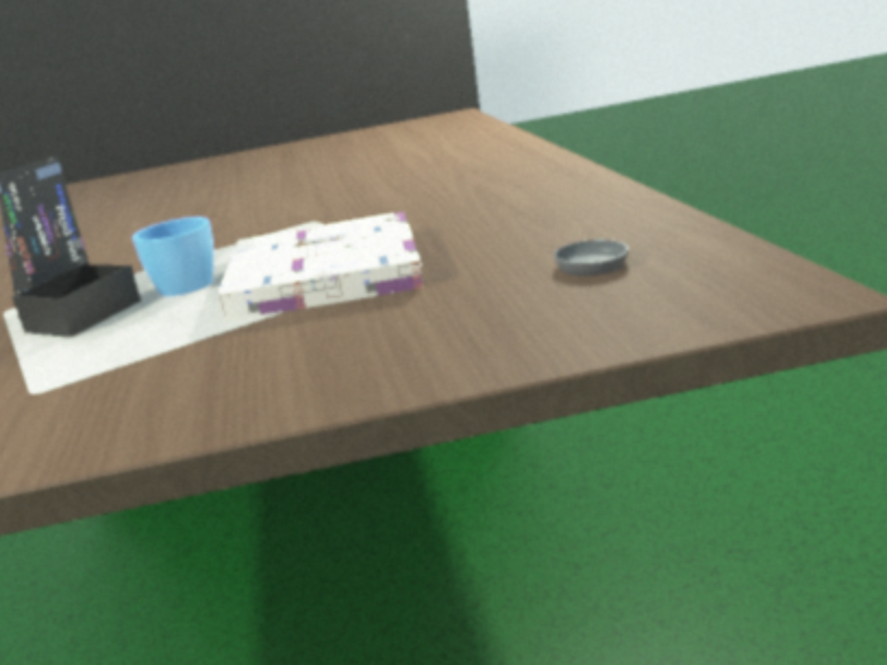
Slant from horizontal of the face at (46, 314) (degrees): 90
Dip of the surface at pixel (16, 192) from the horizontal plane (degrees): 90
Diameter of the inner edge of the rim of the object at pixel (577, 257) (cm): 5.8
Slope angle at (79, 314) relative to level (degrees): 90
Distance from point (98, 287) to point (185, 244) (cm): 9.0
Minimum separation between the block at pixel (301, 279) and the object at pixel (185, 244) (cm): 2.1
